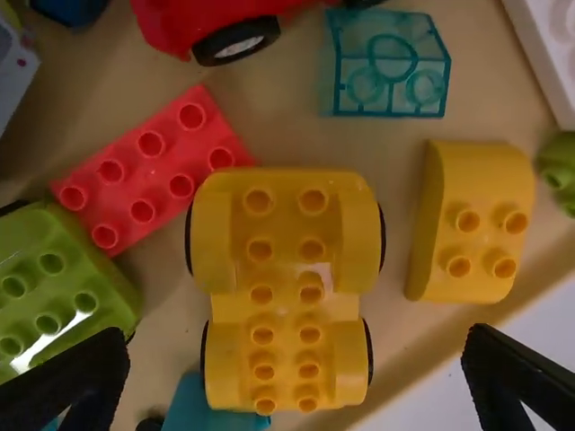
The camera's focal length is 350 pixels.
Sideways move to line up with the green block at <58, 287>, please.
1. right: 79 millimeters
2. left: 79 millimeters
2

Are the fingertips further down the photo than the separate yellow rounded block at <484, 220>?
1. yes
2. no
1

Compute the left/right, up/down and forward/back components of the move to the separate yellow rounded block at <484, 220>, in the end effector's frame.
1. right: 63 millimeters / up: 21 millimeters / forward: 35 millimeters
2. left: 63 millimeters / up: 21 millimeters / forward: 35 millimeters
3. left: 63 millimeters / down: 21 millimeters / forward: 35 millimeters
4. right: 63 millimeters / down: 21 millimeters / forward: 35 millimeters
1

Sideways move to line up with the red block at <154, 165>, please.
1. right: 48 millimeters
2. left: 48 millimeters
2

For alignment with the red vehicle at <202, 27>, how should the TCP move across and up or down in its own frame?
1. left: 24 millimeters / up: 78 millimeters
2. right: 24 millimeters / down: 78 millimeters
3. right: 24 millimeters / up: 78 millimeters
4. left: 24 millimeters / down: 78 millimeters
1

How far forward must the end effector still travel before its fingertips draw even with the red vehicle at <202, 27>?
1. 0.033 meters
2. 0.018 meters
1

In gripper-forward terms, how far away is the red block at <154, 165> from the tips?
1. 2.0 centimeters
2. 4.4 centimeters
2

